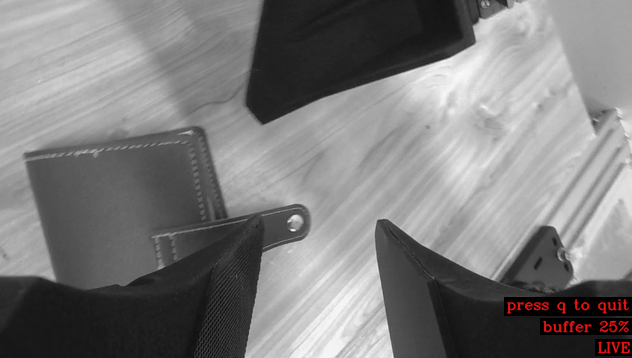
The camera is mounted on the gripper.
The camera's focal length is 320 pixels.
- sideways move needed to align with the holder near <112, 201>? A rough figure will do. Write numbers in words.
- Left: eighty-nine millimetres
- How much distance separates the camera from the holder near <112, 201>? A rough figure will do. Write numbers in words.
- One hundred thirty-seven millimetres
